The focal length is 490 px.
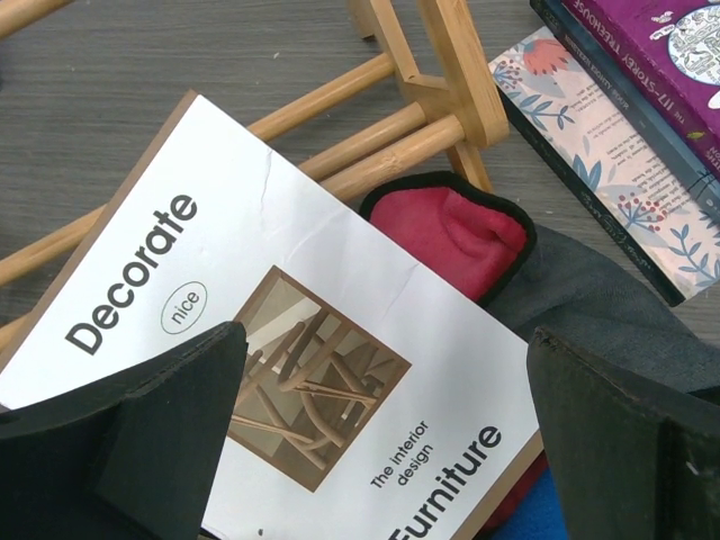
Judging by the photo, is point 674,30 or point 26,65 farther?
point 26,65

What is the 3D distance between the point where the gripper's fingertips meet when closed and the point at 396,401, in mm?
81

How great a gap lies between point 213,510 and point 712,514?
211 mm

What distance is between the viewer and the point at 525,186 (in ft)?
1.04

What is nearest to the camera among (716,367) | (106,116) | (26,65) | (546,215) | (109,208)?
(109,208)

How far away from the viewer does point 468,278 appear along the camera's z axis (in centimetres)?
29.5

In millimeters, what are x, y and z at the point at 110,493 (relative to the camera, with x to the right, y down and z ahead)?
(-41, 37, 82)

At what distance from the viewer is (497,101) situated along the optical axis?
0.676 ft

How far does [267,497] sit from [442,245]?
177mm

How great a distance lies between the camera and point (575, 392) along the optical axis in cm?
10.7

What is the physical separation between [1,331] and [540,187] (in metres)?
0.35

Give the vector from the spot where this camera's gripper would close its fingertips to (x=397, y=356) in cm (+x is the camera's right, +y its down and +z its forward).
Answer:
(1.0, 1.9, 6.8)

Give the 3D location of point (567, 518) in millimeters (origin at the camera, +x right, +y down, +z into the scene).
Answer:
(50, 59, 112)

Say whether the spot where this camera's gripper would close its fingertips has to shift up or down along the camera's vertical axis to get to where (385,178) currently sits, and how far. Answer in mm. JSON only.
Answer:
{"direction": "up", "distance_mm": 66}

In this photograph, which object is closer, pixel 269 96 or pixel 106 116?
pixel 269 96

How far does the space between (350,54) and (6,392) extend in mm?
309

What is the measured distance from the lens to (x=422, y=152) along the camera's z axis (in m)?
0.24

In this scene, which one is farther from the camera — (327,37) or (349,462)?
(327,37)

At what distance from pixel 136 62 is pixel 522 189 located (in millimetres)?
337

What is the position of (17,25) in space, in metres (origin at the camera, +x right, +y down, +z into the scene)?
(-0.192, -0.138, 0.287)

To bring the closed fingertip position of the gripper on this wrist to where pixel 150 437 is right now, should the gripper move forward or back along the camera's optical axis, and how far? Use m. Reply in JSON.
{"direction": "back", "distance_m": 0.055}

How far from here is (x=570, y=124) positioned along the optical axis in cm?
30.0

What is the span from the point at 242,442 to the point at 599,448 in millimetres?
166

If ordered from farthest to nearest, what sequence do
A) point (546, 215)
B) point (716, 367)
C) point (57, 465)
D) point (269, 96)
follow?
point (269, 96) → point (546, 215) → point (716, 367) → point (57, 465)

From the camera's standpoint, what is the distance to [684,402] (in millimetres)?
83

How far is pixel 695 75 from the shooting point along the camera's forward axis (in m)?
0.25

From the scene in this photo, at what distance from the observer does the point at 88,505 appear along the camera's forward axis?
0.250ft
